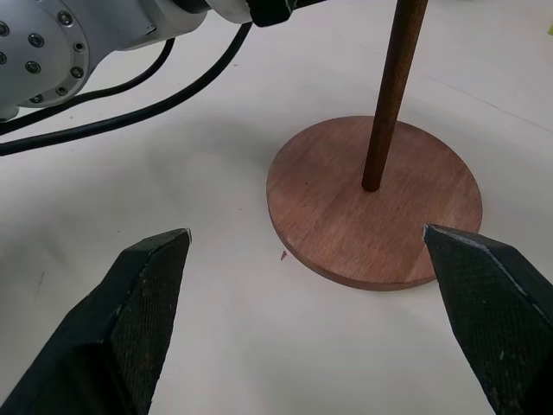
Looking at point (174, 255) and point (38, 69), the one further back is point (38, 69).
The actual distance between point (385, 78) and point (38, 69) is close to 16.5 cm.
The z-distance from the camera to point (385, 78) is 16.8 cm.
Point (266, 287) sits 21.0 cm from the camera.
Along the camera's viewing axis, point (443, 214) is 21.5 cm out.
